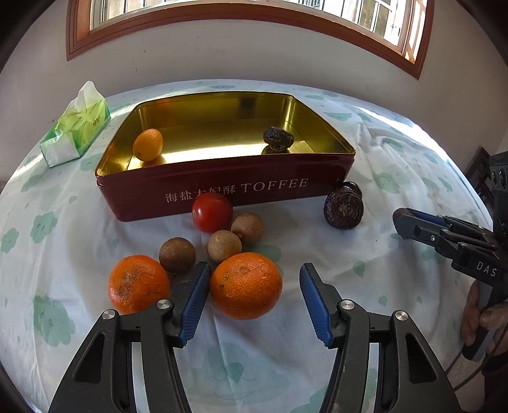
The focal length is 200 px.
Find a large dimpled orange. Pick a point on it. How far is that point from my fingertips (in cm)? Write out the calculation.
Where the fingertips would meet: at (254, 266), depth ≈ 13.1 cm
Large dimpled orange: at (246, 285), depth ≈ 9.6 cm
Forward = object depth − fingertip depth = 9.6 − 13.1 = -3.5 cm
Right of the fingertips ≈ -0.4 cm
Down from the fingertips ≈ 0.1 cm
Distance = √(forward² + right² + down²) = √((-3.5)² + (-0.4)² + 0.1²) = 3.5 cm
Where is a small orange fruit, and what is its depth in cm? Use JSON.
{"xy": [147, 144], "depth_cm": 18.0}
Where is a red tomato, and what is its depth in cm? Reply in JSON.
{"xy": [212, 212], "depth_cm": 13.6}
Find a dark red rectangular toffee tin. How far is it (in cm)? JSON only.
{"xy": [222, 187], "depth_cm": 15.0}
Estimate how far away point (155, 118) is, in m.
0.24
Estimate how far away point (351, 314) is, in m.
0.07
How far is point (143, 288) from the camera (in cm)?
9.0
